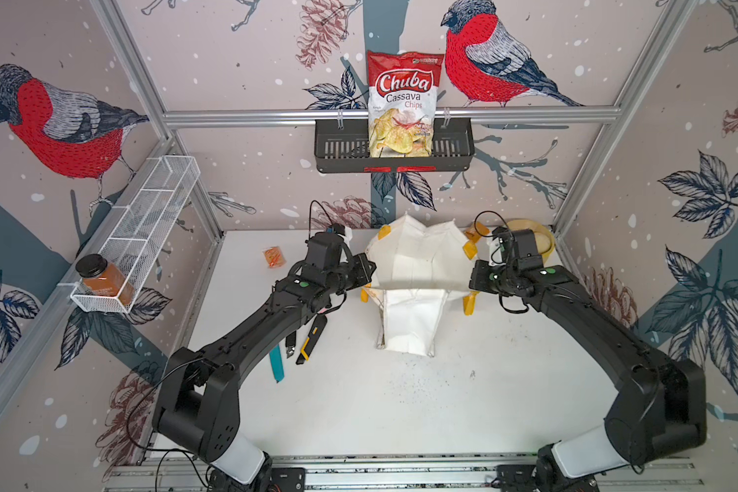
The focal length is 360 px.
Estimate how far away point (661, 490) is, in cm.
74.7
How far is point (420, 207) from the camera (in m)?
1.228
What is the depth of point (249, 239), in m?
1.231
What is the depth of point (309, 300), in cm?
60.5
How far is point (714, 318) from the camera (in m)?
0.718
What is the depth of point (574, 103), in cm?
96.7
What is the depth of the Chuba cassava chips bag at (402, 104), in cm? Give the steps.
Physical span ≈ 16.4 cm
Edges: (368, 104), (435, 104)
Span in the image = 435 − 368 = 67 px
Depth = focal length × physical span ÷ span in the image = 360 × 16.4 ÷ 67 = 88.1 cm
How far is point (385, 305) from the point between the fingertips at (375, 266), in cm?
11.2
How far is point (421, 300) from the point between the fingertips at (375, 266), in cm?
14.0
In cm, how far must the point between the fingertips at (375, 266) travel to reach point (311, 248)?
23.6
